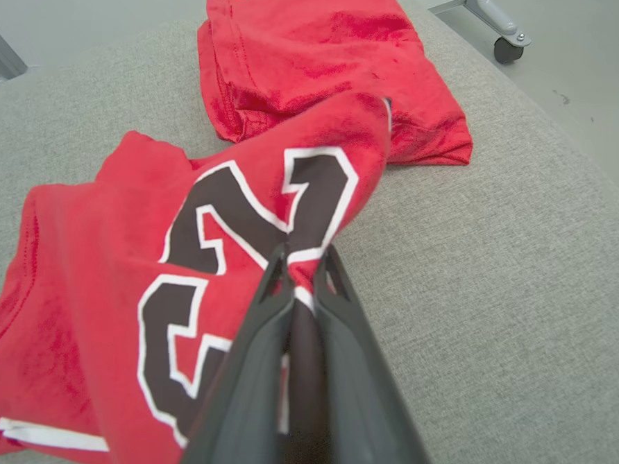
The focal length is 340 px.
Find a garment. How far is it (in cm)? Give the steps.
Location: (301, 44)
Edges: (200, 72), (437, 72)
Size in the image = 437 - 200 = 237 px
Real size ≈ 16.2 cm
Distance from the camera = focal length · real size / size in the image = 340 · 16.2 / 237 = 23.2 cm
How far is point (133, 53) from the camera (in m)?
0.33
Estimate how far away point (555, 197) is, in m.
0.20
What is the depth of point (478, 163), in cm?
22.2
